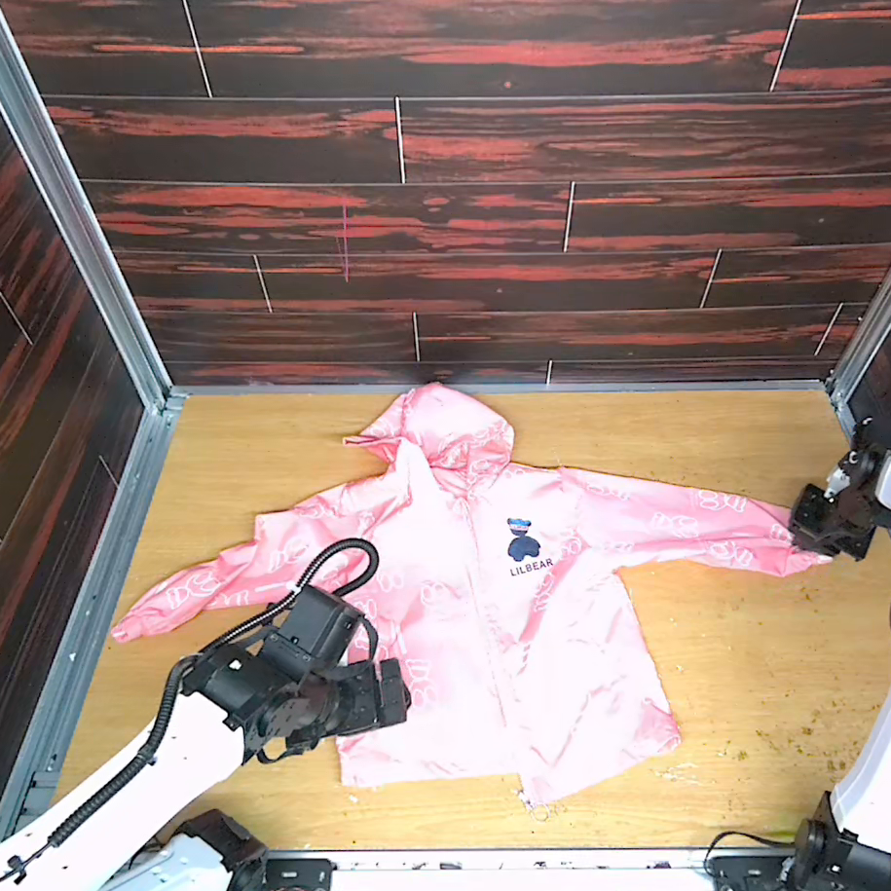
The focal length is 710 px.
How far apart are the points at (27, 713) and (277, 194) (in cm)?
75.4
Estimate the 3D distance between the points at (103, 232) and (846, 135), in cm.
101.2
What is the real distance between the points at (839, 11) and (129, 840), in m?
1.041
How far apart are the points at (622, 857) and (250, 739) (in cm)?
46.8
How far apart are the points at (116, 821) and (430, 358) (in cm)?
87.1
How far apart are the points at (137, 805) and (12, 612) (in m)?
0.538
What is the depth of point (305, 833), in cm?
80.3
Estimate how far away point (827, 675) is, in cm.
91.4
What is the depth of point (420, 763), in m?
0.835
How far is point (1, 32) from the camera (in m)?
0.809
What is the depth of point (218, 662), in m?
0.579
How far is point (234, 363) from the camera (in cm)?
121.5
